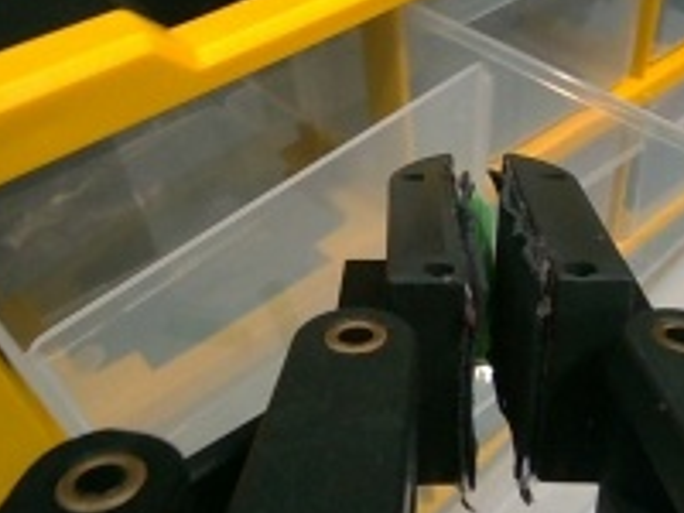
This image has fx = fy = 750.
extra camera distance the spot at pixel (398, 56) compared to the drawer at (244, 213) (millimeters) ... 49
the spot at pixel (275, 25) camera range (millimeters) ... 161
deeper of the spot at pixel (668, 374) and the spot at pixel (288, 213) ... spot at pixel (288, 213)
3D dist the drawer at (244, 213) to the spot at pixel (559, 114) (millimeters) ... 73
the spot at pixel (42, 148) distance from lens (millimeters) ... 143
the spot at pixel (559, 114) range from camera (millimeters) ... 162
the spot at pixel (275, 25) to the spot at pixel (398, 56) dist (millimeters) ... 47
